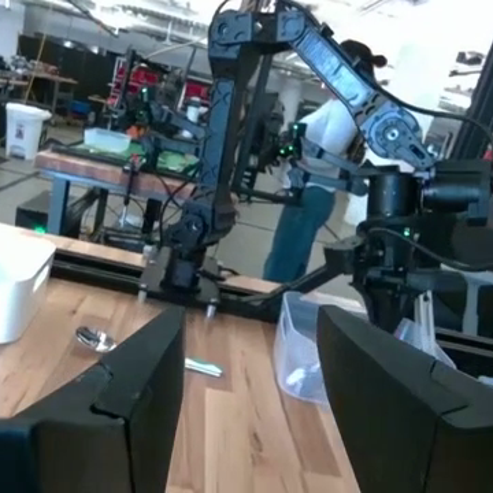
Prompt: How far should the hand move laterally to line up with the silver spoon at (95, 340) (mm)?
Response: 150 left

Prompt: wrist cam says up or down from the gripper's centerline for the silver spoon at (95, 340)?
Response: down

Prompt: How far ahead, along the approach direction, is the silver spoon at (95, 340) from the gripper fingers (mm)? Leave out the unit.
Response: 350

